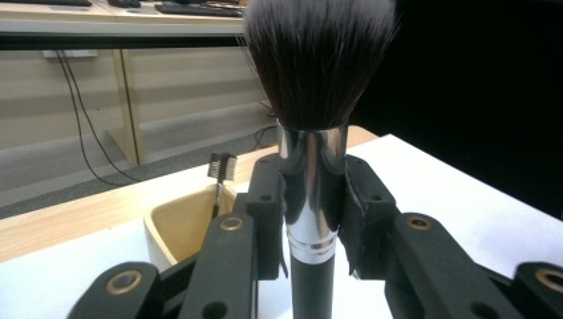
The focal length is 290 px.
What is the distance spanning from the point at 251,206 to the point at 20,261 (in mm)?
353

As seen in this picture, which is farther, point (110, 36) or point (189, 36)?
point (189, 36)

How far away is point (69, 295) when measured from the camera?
27.3cm

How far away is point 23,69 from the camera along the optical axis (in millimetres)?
1014

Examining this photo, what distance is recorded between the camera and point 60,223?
1.198 ft

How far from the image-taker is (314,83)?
2.80 inches

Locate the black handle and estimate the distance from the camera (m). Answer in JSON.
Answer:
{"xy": [312, 285], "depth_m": 0.104}

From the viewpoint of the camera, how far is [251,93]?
5.914 feet

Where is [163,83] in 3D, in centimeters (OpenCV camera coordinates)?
(-57.6, -37.3, 140.0)

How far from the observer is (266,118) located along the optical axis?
2137mm

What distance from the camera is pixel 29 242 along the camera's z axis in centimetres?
33.8

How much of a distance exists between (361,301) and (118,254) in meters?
0.272

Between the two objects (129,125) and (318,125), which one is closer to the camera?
(318,125)

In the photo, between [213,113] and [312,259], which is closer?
[312,259]

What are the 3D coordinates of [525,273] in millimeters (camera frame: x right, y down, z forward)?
(50, 23, 59)

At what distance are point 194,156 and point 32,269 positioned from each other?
4.742ft

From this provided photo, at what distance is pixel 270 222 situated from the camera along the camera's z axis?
7.7 centimetres

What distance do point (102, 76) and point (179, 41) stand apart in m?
0.475
